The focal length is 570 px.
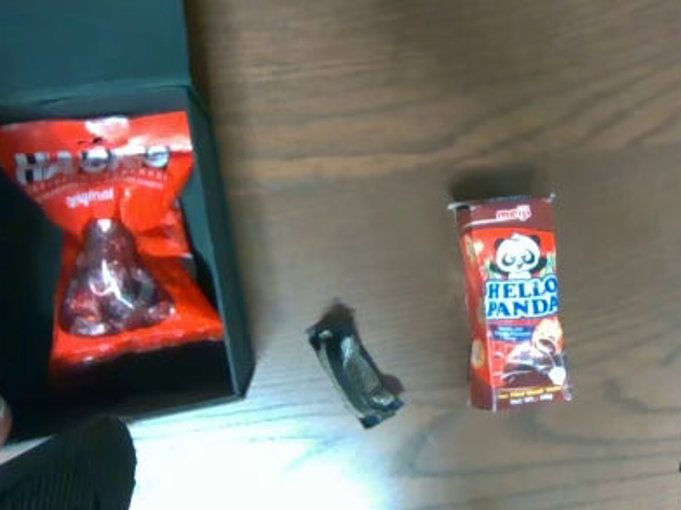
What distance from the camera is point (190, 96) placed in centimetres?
32.7

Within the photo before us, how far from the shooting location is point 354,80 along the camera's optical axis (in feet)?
1.342

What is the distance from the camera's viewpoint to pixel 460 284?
1.360 feet

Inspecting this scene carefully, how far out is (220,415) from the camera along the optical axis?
405mm

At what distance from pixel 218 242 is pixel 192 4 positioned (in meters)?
0.178

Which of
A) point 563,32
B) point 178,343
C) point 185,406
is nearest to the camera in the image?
point 185,406

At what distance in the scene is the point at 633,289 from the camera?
424 mm

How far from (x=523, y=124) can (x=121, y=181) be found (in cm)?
28.2

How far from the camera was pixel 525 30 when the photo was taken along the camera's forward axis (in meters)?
0.417

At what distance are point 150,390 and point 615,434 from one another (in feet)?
1.141

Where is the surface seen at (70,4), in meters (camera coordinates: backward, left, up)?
(-0.337, 0.151, 0.142)

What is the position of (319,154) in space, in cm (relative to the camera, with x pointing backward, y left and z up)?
(-40.8, 1.4, 7.2)

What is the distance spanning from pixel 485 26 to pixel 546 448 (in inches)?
12.80

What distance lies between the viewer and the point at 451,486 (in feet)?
1.364

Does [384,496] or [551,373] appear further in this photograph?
[384,496]

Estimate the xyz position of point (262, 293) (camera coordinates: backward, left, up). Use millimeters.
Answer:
(-406, 53, -27)

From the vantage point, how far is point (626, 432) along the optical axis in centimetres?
42.5

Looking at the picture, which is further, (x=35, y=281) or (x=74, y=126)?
(x=35, y=281)

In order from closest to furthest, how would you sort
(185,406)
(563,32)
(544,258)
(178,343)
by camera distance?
1. (185,406)
2. (544,258)
3. (178,343)
4. (563,32)

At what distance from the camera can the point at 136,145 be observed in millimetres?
349

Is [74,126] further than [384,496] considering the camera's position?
No

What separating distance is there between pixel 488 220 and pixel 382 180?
86mm

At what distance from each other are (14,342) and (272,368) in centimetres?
16.6
